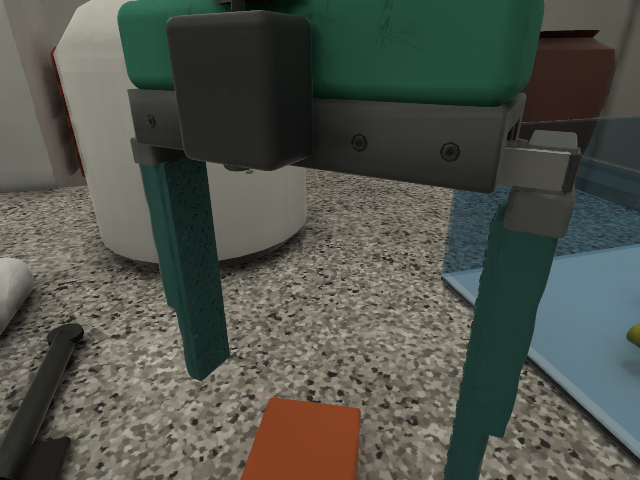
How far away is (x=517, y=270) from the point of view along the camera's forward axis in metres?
0.110

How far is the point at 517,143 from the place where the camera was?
104 mm

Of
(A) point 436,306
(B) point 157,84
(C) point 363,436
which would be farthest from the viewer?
(A) point 436,306

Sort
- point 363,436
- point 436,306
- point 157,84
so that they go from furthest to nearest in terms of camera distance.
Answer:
point 436,306
point 363,436
point 157,84

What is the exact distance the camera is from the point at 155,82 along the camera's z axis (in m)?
0.137

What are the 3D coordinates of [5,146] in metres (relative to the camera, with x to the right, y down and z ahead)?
(-0.527, -0.157, 0.674)

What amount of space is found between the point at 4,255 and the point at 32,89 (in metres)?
0.335

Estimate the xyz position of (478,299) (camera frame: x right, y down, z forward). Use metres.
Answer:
(0.047, 0.018, 0.120)

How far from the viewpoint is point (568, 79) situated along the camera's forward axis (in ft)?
2.383

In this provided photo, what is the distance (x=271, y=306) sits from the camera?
0.383m

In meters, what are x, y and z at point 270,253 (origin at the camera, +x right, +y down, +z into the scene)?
(-0.060, 0.016, 0.484)

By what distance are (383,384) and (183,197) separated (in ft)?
0.653

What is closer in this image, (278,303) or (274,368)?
(274,368)

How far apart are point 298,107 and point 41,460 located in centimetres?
26.0

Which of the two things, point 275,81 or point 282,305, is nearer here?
point 275,81

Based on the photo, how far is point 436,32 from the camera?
8.9cm

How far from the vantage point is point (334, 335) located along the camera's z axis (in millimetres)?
343

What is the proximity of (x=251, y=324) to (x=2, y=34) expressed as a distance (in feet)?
2.064

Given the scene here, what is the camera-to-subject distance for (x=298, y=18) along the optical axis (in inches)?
3.81

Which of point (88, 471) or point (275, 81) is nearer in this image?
point (275, 81)

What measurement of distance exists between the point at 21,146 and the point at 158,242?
2.202ft

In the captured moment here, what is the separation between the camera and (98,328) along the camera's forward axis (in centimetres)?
35.4

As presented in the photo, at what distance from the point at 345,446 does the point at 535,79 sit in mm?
791
